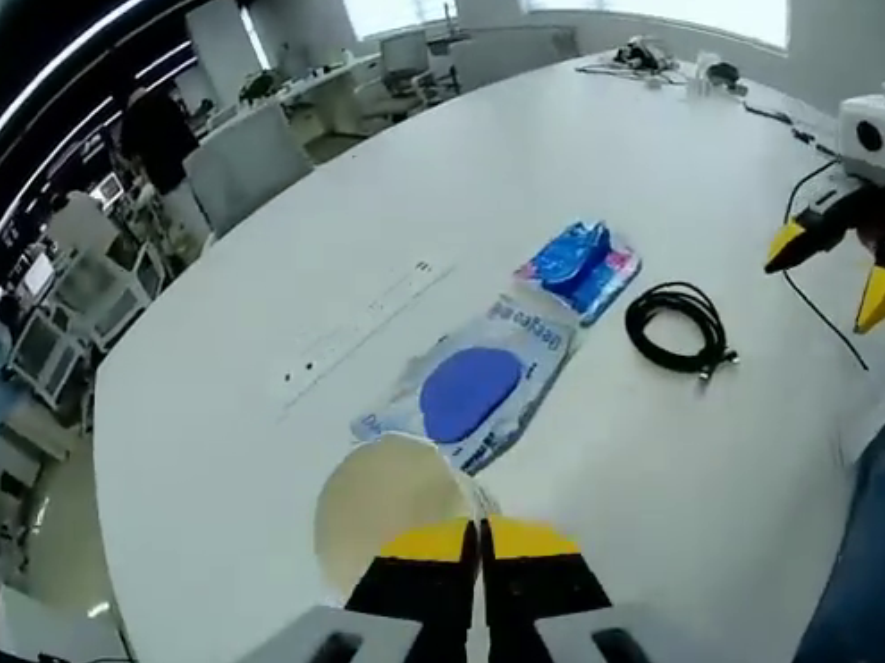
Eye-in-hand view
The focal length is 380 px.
Which way, right or left in the image, would the paper cup be shoved if the blue packet at pixel x=580, y=267 were pushed straight into it?
left

If the blue packet at pixel x=580, y=267 were exchanged with the paper cup, would the blue packet at pixel x=580, y=267 have to travel rightward in the camera's view?
no

Trimming the image upward from its lower edge, which of the paper cup or the blue packet at pixel x=580, y=267 is the last to be trimmed off?
the blue packet

A robot reported the blue disc as the less distant object compared with the paper cup. Was that report accurate?
no

Which of the blue packet at pixel x=580, y=267 or the paper cup could the wrist camera touch with a shorter straight move?
the paper cup

